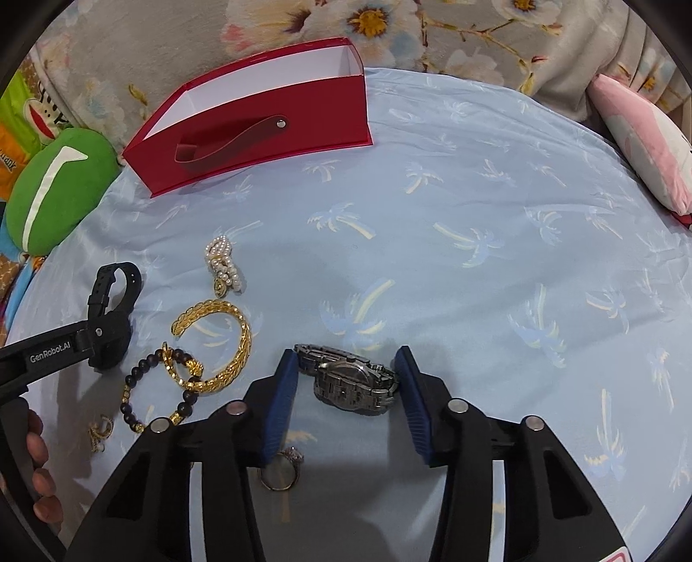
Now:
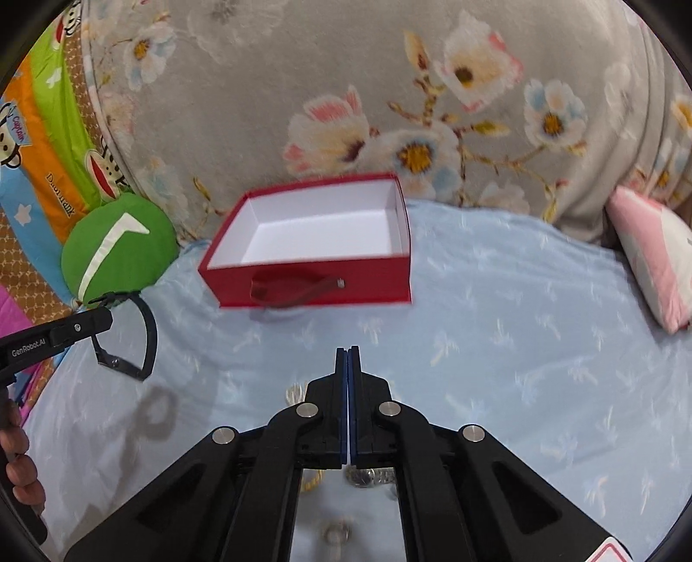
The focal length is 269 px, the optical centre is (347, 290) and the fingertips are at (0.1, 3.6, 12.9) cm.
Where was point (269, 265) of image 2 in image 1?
[194, 117]
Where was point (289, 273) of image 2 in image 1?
[220, 127]
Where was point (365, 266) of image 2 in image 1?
[309, 94]
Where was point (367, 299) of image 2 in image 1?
[317, 147]
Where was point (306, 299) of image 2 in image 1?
[242, 153]
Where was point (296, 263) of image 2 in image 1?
[226, 104]
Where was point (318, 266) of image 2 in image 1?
[251, 104]
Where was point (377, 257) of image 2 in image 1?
[322, 79]
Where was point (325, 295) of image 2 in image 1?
[264, 145]
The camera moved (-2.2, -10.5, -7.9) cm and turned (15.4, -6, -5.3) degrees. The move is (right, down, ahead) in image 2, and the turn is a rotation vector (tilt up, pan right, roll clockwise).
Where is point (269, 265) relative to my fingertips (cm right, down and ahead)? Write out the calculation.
Match in image 1: (194, 117)
Lens distortion: too large to triangulate
Estimated depth ≈ 35.8 cm
Right of the camera ≈ -10.8 cm
Down from the camera ≈ -3.4 cm
From the fingertips = (right, down, depth) − fingertips = (-10.8, -3.4, 35.8) − (0.1, 3.6, 12.9) = (-10.9, -7.0, 22.9) cm
Would the fingertips close on that exact spot? no
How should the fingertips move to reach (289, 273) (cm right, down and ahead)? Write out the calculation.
Match in image 1: (220, 127)
Lens distortion: too large to triangulate
Estimated depth ≈ 36.8 cm
Right of the camera ≈ -8.2 cm
Down from the camera ≈ -2.3 cm
From the fingertips = (right, down, depth) − fingertips = (-8.2, -2.3, 36.8) − (0.1, 3.6, 12.9) = (-8.3, -5.9, 23.9) cm
Would the fingertips close on that exact spot? no
